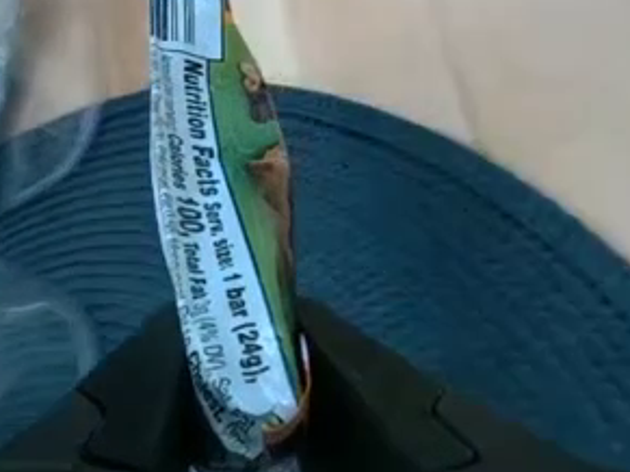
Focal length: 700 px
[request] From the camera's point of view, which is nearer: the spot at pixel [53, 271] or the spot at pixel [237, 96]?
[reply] The spot at pixel [237, 96]
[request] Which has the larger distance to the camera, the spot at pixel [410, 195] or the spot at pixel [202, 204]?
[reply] The spot at pixel [410, 195]
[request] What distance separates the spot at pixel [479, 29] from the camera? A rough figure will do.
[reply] 8 inches
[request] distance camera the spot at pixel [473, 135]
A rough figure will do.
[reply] 7 inches
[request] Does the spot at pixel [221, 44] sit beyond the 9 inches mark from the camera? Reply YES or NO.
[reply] NO
